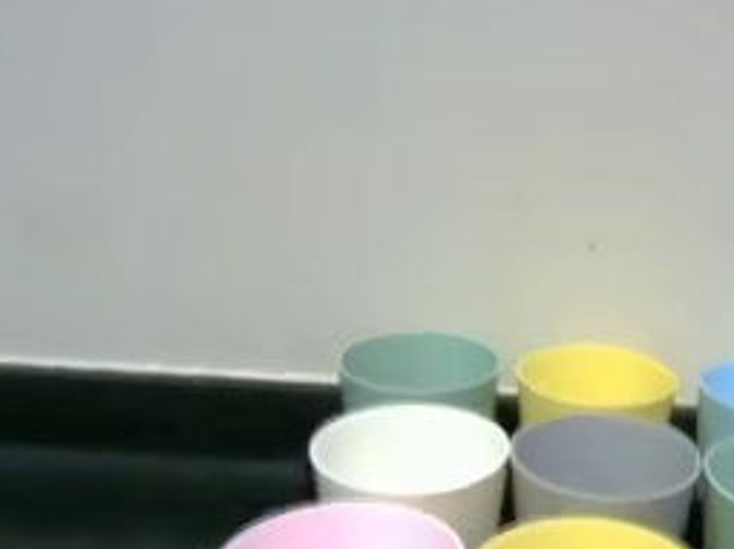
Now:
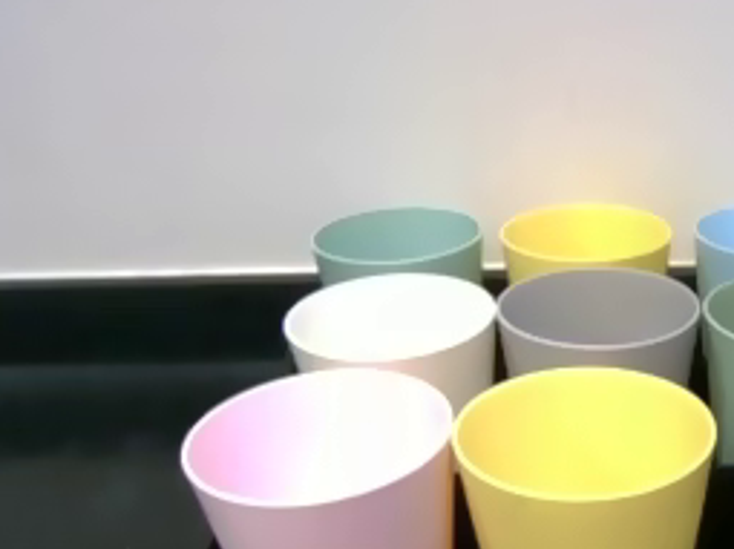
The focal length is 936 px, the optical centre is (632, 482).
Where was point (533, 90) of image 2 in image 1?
[558, 239]
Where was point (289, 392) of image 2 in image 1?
[313, 522]
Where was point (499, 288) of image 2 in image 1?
[512, 426]
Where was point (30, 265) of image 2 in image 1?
[63, 356]
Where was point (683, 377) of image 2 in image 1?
[681, 529]
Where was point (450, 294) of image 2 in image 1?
[467, 431]
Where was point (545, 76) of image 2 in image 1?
[570, 227]
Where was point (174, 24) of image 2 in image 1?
[231, 153]
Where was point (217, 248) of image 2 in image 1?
[244, 355]
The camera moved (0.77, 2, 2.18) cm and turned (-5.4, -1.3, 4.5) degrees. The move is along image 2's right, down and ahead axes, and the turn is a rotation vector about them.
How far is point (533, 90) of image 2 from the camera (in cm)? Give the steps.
Same point in image 1: (558, 239)
Lens distortion: small
Without the rotation = (558, 239) rotated by (5.4, 1.3, -4.5) degrees = (555, 149)
Disparity in y = 149 − 90 = 59 px
Pixels from centre = 149 − 482 = -333 px
Depth = (focal length × move down − pixels from centre × move ahead) / disparity = (936 × 2 − (-333) × 2.18) / 59 = (1872 − (-725.94)) / 59 = 2597.94 / 59 = 44.0 cm
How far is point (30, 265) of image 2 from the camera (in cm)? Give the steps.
Same point in image 1: (63, 356)
Lens distortion: too large to triangulate
Depth ≈ 46.6 cm
